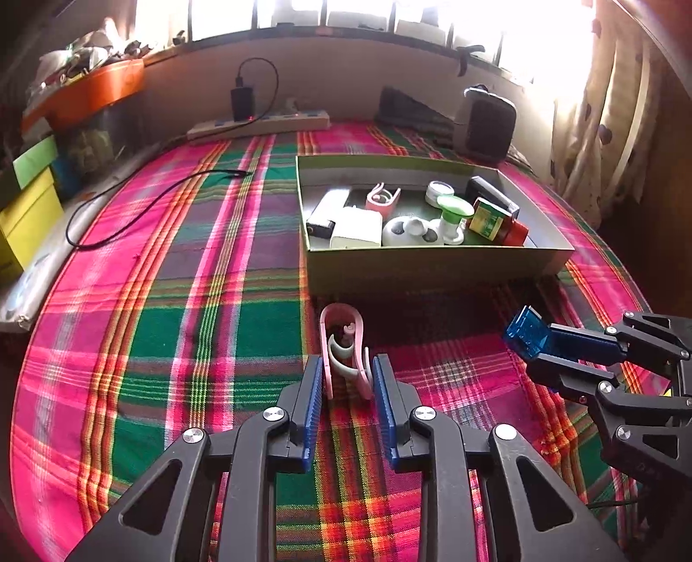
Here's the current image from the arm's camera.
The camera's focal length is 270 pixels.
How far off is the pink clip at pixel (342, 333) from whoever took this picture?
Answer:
Roughly 14 centimeters.
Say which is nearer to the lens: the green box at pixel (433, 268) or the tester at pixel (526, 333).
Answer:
Going with the tester.
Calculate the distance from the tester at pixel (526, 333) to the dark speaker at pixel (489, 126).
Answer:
It comes to 40 centimeters.
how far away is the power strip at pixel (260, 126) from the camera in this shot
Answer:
37 centimeters from the camera.
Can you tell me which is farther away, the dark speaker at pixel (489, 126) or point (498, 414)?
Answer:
The dark speaker at pixel (489, 126).
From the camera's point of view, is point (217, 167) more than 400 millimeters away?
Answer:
nope
